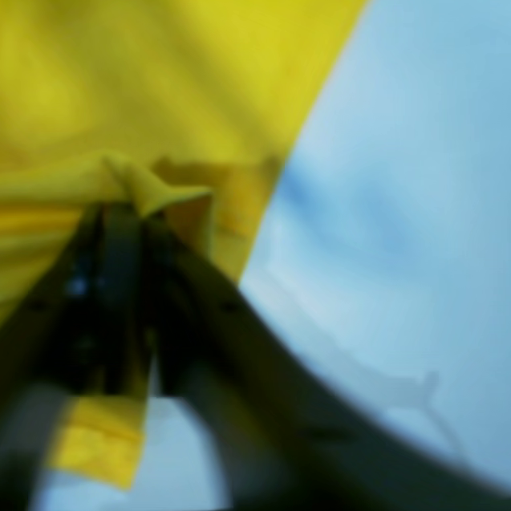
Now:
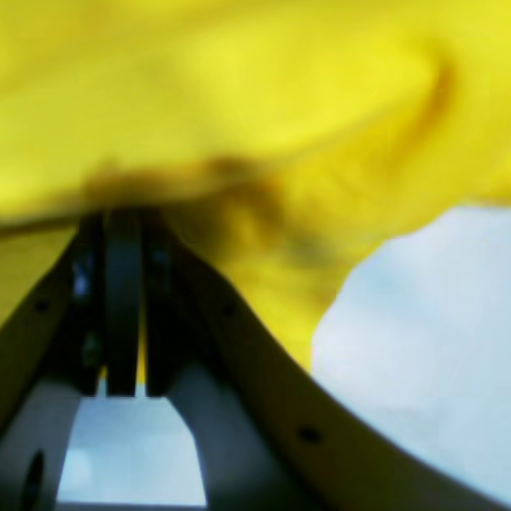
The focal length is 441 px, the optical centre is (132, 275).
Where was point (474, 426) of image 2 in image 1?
hidden
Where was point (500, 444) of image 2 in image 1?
hidden
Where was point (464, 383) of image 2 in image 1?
hidden
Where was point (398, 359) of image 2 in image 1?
hidden
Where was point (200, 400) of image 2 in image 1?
on the gripper
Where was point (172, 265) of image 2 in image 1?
on the gripper
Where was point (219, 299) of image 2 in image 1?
on the gripper
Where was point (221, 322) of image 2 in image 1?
on the gripper
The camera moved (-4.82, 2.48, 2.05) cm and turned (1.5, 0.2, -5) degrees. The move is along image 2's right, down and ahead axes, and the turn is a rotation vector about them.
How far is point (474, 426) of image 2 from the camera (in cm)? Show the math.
In image 1: hidden, so can't triangulate
Depth ~ 16.4 cm
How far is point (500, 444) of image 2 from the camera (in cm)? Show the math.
In image 1: hidden, so can't triangulate
Depth ~ 16.7 cm
